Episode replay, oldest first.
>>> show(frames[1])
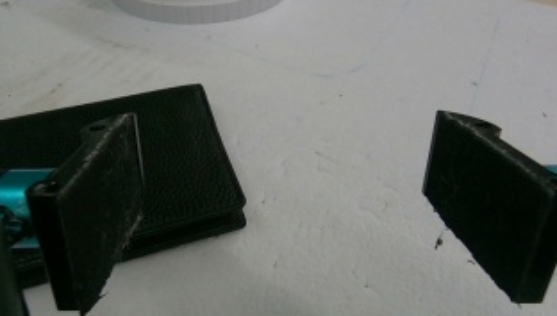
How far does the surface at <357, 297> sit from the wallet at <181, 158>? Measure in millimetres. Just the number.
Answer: 97
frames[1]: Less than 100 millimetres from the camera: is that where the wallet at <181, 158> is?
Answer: no
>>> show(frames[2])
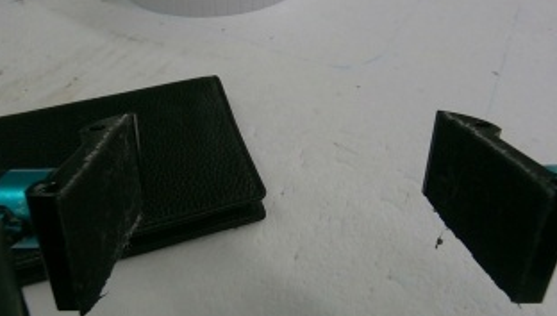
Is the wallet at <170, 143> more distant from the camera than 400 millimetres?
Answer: no
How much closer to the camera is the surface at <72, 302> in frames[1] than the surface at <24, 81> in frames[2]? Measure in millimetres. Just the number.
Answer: 169
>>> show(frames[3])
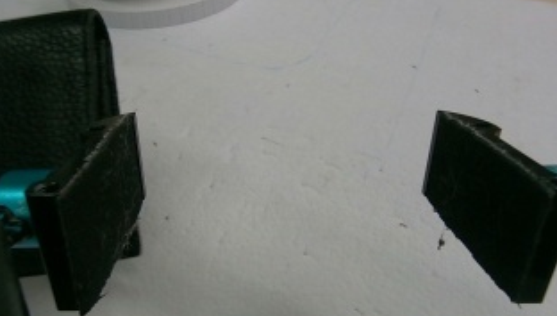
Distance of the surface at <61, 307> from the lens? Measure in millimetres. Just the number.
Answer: 71
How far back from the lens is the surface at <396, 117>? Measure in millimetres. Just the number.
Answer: 235
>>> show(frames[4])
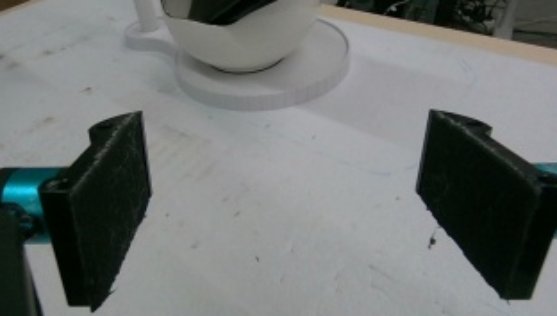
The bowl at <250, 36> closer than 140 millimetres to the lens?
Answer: no
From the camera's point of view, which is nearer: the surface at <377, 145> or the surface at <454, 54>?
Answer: surface at <377, 145>
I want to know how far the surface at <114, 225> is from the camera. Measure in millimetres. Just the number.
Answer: 86
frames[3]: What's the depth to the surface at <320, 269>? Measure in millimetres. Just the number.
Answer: 165
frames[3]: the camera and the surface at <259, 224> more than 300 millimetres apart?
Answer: no
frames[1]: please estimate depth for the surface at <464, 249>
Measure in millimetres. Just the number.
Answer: 173
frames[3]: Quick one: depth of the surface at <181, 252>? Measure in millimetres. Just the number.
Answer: 168
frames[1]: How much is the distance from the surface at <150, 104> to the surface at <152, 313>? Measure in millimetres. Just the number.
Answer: 108
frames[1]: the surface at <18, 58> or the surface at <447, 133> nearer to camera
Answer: surface at <447, 133>
